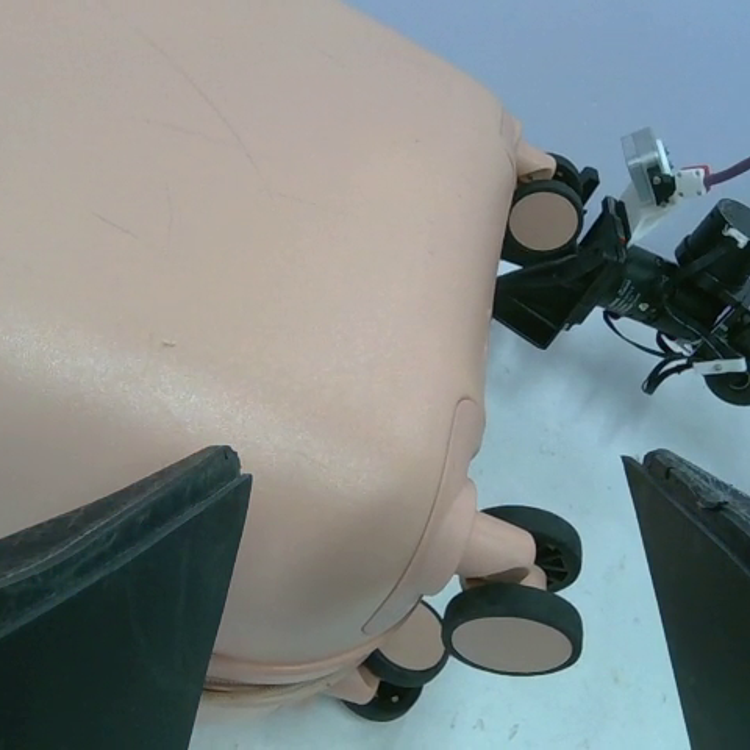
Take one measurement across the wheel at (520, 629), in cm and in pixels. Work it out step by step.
Real span ~ 5.2 cm
Edges: (444, 629), (582, 629)
Span in the image = 582 - 444 = 138 px
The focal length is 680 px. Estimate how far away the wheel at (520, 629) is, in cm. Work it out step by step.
Depth = focal length * real span / span in the image = 680 * 5.2 / 138 = 25.6 cm
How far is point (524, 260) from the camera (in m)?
0.49
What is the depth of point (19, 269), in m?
0.20
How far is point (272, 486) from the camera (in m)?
0.21
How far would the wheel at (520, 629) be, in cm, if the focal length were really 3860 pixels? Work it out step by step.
Depth = focal length * real span / span in the image = 3860 * 5.2 / 138 = 145.4 cm
